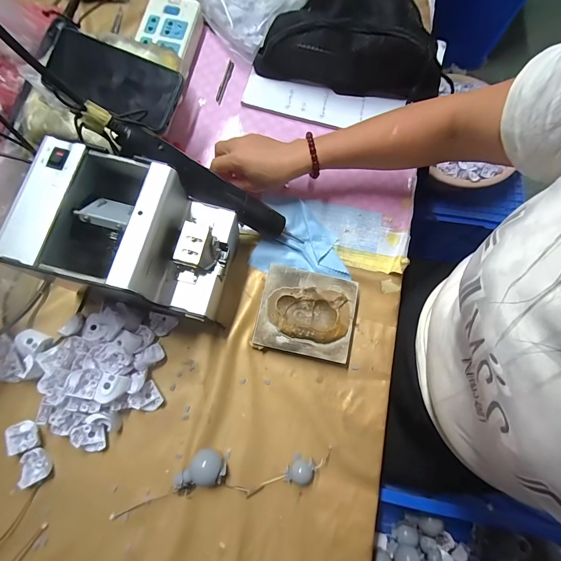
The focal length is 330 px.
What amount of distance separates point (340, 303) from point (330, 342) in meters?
0.050

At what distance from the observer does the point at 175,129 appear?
1.565ft

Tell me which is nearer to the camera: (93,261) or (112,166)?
(112,166)

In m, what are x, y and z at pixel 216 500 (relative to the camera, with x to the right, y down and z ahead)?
(-0.073, 0.249, 0.369)

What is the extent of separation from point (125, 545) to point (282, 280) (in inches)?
13.42

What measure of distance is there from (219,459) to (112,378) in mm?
150

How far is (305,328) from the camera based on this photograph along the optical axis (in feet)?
1.280

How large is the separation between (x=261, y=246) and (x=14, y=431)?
1.185ft

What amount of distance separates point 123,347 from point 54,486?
170 millimetres

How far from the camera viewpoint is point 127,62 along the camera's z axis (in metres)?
0.414

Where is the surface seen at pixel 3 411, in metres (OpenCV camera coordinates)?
(-0.338, 0.160, 0.398)

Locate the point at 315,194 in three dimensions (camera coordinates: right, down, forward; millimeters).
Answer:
(50, -125, 472)

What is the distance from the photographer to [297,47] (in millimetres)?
487

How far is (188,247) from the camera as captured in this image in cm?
33.5

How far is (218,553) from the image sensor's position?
1.165ft

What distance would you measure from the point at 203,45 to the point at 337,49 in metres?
0.250

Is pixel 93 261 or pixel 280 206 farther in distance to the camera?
pixel 280 206

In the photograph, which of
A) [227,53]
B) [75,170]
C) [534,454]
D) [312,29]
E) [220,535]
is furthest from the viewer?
[227,53]

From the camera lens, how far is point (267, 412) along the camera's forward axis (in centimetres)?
39.6

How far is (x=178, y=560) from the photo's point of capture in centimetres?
35.2

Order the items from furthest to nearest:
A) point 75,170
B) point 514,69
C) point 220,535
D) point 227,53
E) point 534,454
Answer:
point 514,69, point 227,53, point 220,535, point 75,170, point 534,454

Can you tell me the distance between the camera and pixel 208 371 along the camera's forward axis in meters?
0.403

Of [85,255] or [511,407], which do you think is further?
[85,255]
